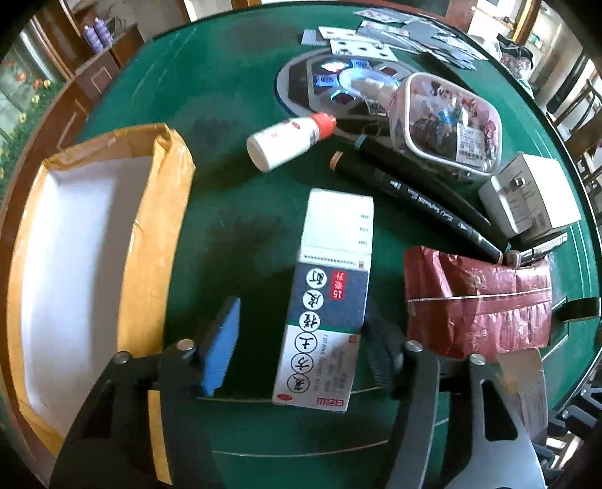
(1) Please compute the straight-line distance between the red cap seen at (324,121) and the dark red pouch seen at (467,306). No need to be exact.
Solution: 6 inches
